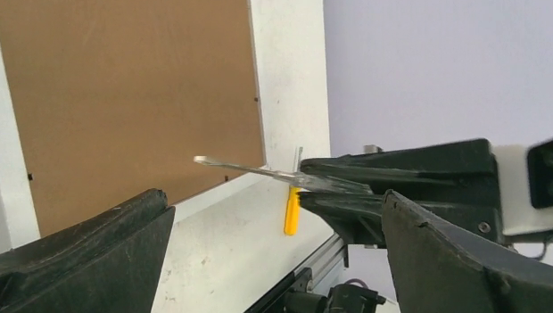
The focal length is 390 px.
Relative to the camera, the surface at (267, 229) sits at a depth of fifty-eight centimetres.
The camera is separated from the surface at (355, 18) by eighty centimetres.
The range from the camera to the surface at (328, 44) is eighty-four centimetres.
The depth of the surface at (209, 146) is forty-two centimetres.
